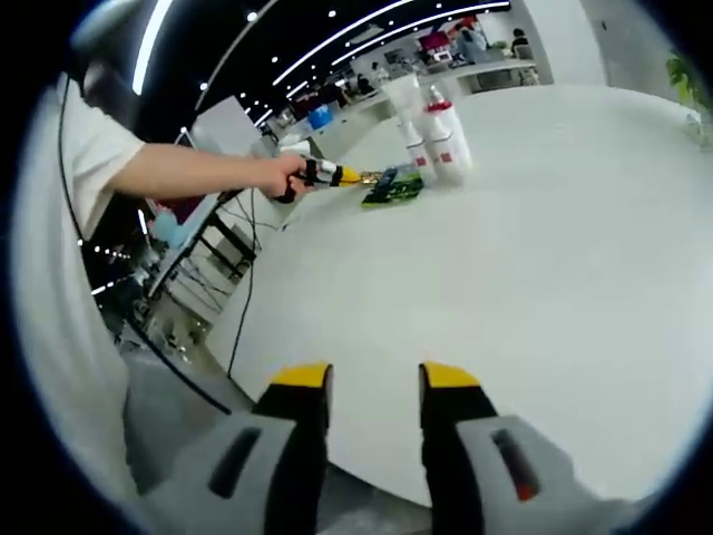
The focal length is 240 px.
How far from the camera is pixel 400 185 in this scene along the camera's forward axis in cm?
41.7

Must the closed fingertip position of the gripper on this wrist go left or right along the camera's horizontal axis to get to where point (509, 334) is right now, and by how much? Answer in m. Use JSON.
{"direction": "right", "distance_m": 0.102}

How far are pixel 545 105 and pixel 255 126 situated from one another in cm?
503.5

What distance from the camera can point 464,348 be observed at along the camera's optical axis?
0.177m

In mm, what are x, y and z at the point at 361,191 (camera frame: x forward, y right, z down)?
(491, -25, -151)

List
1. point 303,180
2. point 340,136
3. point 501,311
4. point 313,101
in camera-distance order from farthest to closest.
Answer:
1. point 313,101
2. point 340,136
3. point 303,180
4. point 501,311

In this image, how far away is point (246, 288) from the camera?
460mm

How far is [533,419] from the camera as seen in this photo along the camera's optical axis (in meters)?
0.107

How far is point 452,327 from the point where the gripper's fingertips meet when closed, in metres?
0.091

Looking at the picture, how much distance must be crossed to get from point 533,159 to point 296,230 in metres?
0.506

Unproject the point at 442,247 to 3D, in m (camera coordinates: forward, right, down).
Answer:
(0.267, 0.082, -0.015)

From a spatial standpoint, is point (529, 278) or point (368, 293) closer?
point (529, 278)

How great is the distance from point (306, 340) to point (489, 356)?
0.684 feet

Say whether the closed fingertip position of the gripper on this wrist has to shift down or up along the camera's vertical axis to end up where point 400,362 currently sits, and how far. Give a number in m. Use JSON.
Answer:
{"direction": "down", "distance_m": 0.037}

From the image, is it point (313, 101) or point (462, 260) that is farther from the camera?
point (313, 101)

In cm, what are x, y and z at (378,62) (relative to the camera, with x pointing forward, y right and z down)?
(382.5, 11.5, -442.5)

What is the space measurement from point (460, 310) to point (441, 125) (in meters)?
0.253

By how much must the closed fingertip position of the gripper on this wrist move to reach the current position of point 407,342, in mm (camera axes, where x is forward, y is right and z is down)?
(80, 21, 21)

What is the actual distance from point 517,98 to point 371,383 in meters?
0.879

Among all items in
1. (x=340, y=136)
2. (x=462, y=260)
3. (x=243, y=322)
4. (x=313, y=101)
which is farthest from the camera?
(x=313, y=101)

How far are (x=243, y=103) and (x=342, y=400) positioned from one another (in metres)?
5.564

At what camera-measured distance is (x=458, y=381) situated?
3.01 inches

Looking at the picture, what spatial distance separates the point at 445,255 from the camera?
258 mm

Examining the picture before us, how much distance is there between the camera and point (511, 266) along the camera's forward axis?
0.203 meters

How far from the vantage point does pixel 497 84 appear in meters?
1.975

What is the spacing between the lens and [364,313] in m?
0.257

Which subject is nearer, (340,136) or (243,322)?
(243,322)
